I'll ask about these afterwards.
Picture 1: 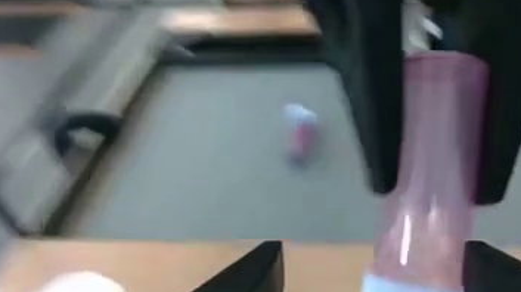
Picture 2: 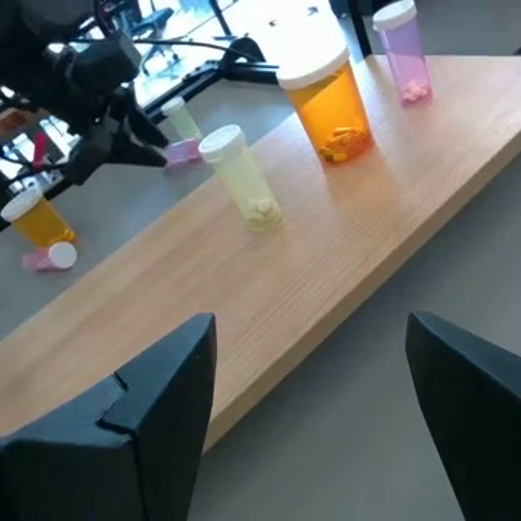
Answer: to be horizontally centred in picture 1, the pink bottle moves left.
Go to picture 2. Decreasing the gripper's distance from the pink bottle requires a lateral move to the right.
